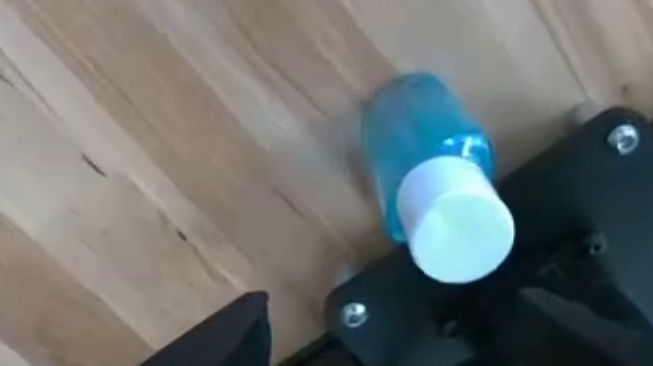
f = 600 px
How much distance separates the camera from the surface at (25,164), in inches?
8.3 inches.
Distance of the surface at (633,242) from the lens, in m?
0.205 metres.
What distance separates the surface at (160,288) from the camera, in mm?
234 millimetres.
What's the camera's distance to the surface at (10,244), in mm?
224 millimetres.
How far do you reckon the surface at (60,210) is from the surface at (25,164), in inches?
0.8 inches.
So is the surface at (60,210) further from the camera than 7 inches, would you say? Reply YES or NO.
YES.
